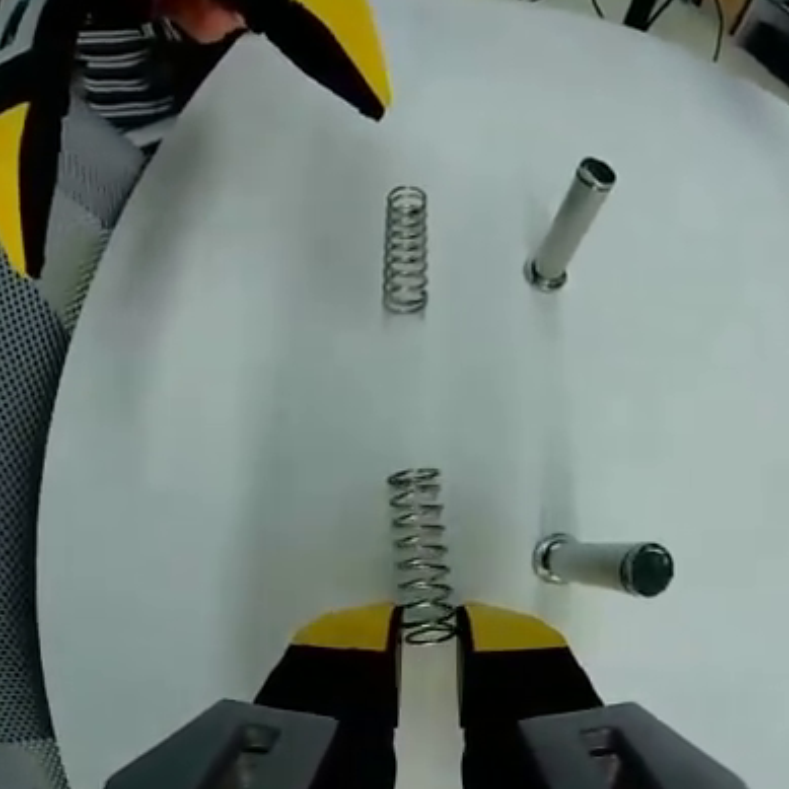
Panning which way, left or right, would be a mistake if you want the pin centred in the shot? Answer in JSON.
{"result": "left"}
From the camera's viewpoint, should the spring be moved right or left to close the sideways gap to the pin? Answer in JSON.
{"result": "right"}
Suppose the pin were placed in the spring's spot. Would it appear larger in the camera image than it does now? Answer in JSON.
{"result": "no"}
